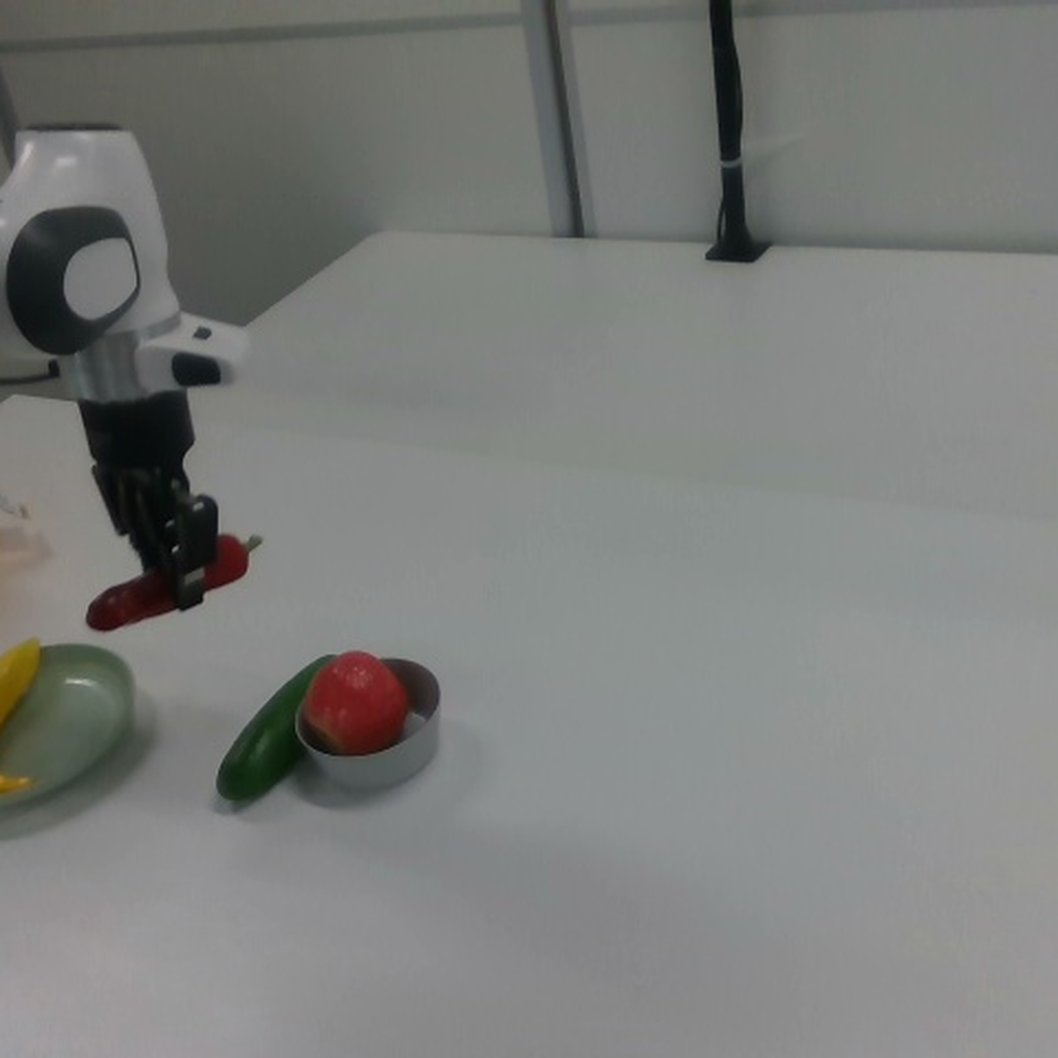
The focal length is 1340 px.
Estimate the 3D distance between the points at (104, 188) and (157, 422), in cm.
16.9
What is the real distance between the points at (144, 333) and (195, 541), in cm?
15.6
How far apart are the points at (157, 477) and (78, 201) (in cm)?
21.1
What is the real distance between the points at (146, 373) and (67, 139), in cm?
16.0
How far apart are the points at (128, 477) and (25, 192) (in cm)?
24.4
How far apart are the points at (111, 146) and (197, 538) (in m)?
0.28
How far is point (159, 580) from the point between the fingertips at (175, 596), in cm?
2.1
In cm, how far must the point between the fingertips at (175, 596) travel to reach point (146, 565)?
3.3
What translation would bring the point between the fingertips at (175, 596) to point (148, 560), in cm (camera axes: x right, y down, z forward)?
-2.0, -2.8, -0.3
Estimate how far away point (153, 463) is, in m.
0.96
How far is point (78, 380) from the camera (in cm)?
92.7
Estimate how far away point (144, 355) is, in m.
0.92
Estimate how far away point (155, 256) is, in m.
0.91
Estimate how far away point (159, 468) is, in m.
0.96
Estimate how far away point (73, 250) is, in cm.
81.3
